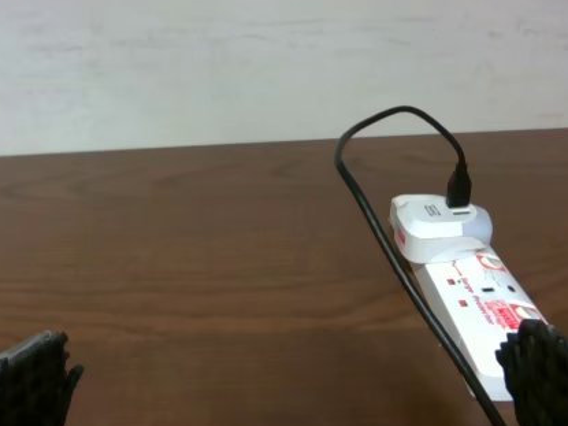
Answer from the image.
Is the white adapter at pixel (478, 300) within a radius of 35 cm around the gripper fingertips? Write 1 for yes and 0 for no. 1
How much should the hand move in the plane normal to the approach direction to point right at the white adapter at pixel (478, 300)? right by 13.8 cm; down by 11.2 cm
